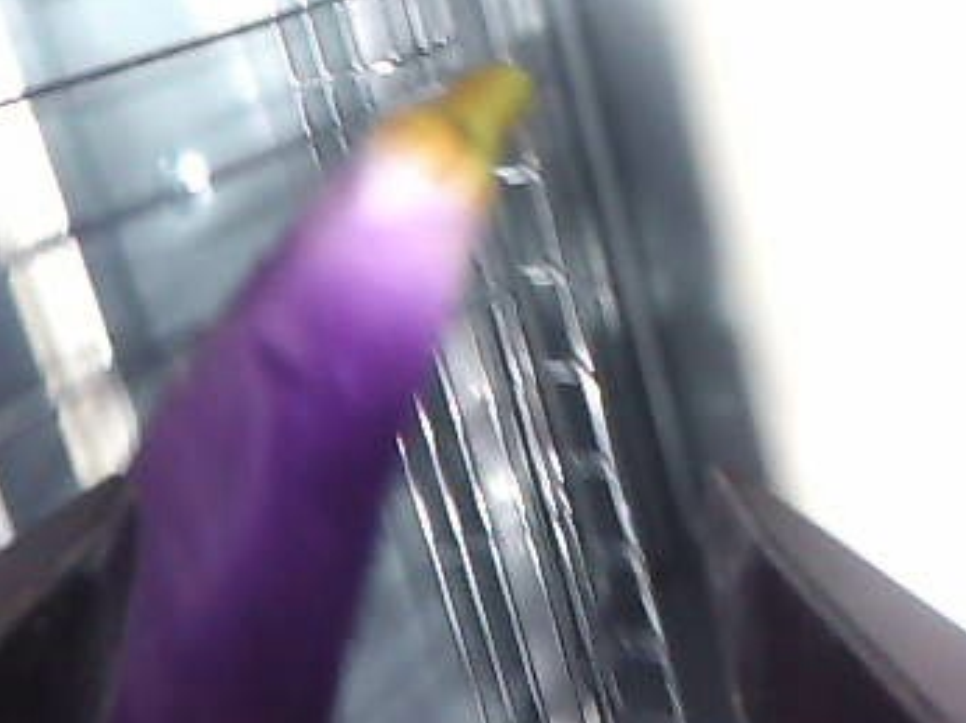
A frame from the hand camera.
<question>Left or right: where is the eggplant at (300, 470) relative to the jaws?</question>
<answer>Left</answer>
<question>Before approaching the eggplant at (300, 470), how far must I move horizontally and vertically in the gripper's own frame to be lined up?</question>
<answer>0.018 m left; 0.027 m down</answer>
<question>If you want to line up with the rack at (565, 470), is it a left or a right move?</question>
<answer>Right</answer>
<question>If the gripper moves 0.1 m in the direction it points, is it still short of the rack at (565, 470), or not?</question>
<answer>Yes</answer>
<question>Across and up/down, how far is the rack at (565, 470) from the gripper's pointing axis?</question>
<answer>0.037 m right; 0.108 m down</answer>
